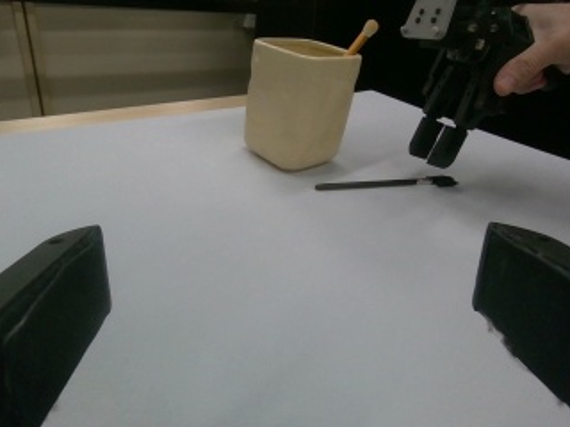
would the cream square cup seen at column 303, row 73 be more than 20cm across
Write 1 for yes and 0 for no. 0
